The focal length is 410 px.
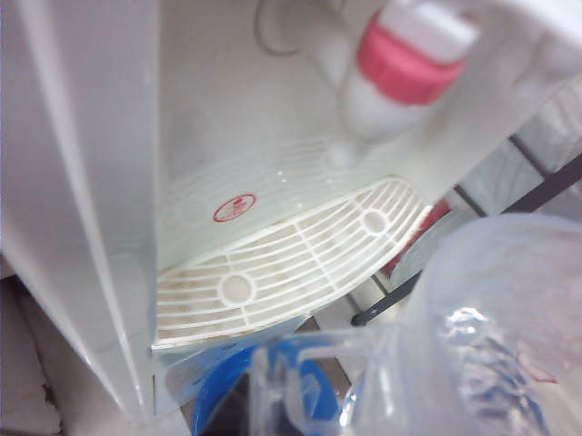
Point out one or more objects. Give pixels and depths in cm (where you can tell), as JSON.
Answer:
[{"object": "mug", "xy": [473, 345]}, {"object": "red-collared outlet", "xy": [400, 67], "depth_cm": 9.4}, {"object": "white slotted drip tray", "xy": [291, 273], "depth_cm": 28.1}]

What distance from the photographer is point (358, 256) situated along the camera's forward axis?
30.0 centimetres

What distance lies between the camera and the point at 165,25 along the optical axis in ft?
0.354

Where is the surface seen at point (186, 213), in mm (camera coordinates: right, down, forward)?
(-56, -3, 205)

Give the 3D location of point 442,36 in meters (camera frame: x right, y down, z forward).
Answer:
(0.031, -0.039, 0.089)

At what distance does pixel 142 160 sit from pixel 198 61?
5.3cm

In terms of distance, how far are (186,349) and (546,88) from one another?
9.19 inches

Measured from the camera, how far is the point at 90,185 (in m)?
0.085

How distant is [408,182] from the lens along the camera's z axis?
0.338 metres

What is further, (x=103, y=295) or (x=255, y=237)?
(x=255, y=237)

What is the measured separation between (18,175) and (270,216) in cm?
20.0

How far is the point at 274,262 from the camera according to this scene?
28.0 cm

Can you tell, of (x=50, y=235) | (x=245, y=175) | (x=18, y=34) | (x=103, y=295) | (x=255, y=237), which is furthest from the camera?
(x=255, y=237)

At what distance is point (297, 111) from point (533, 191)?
40.0 cm

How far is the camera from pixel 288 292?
27.5 cm

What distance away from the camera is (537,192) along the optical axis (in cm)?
46.8

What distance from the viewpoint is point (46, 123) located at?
0.219ft

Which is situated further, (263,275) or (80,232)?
(263,275)
